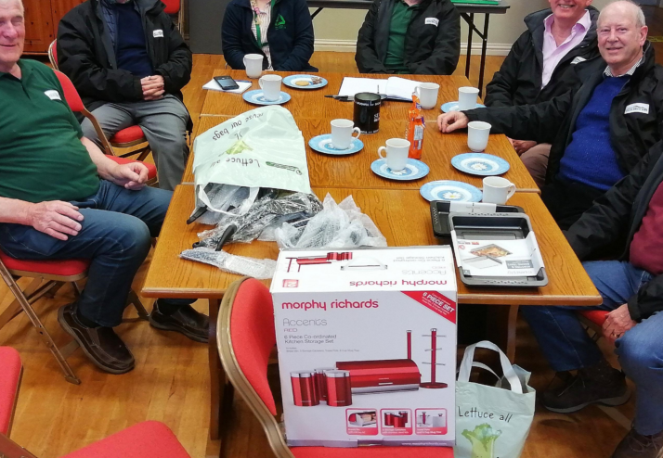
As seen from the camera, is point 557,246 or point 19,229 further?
point 19,229

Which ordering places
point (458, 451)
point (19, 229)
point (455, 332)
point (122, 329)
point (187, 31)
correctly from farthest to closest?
point (187, 31) > point (122, 329) > point (19, 229) > point (458, 451) > point (455, 332)

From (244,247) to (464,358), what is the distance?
2.16ft

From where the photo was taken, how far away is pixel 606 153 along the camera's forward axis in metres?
2.85

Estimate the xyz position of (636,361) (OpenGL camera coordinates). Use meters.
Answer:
(0.86, -0.38, -2.14)

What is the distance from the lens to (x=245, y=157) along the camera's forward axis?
2.28 metres

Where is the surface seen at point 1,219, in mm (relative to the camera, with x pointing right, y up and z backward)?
(-1017, 32, -2409)

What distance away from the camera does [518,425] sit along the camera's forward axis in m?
1.99

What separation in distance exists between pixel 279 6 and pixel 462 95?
1.33m

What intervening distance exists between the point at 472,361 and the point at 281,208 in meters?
0.67

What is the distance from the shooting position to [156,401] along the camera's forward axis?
8.51 ft

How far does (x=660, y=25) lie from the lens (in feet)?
25.6

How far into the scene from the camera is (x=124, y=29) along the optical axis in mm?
3578

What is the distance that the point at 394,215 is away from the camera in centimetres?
222

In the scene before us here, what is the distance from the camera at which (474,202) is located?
2211 millimetres

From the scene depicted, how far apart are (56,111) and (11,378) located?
106 centimetres

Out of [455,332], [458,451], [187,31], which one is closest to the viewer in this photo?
[455,332]

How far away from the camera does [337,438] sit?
1.71 meters

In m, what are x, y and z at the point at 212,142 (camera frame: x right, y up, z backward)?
(-0.37, 0.27, -2.38)

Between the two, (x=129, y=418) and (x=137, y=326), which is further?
(x=137, y=326)

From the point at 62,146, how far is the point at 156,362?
2.70 feet

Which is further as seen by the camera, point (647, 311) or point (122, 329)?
point (122, 329)

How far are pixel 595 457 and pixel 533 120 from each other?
4.33ft
